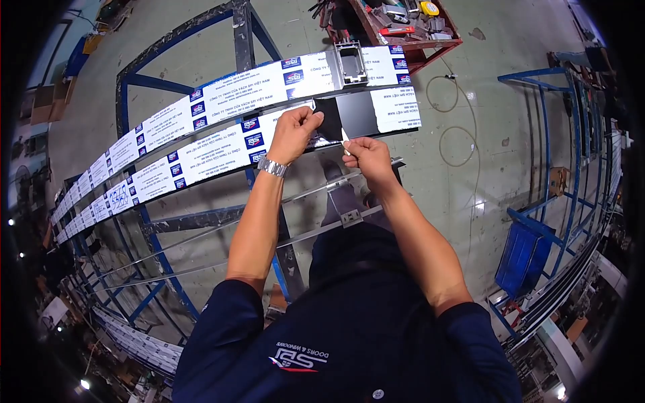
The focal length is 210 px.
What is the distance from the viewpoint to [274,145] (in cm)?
34.5

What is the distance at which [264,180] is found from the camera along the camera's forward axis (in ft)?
1.12

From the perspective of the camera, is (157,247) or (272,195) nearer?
(272,195)

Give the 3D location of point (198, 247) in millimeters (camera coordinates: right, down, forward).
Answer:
(-1094, 453, 1497)

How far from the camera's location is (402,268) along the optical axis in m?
0.37

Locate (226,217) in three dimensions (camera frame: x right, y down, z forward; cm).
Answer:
(-28.0, 6.4, 53.8)

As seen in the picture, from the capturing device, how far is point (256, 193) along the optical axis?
0.34 metres

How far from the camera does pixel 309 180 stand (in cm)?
132.1

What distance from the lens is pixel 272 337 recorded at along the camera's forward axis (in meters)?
0.21

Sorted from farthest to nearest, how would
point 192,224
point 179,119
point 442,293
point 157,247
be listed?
point 157,247 → point 192,224 → point 179,119 → point 442,293

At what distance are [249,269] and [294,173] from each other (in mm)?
1037

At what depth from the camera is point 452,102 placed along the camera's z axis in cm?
116.1

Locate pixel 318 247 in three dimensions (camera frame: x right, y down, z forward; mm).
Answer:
(-19, 149, 565)

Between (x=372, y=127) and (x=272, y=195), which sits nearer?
(x=272, y=195)

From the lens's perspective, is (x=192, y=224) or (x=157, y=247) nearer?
(x=192, y=224)

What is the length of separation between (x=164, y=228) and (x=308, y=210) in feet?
3.07

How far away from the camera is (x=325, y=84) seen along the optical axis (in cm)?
39.4

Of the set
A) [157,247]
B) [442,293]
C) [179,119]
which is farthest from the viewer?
[157,247]

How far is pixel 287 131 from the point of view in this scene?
33.3 cm

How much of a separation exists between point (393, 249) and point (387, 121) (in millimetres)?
287

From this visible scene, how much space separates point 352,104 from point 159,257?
0.87 m

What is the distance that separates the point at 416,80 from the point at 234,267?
4.652 ft

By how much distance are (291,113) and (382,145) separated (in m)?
0.19
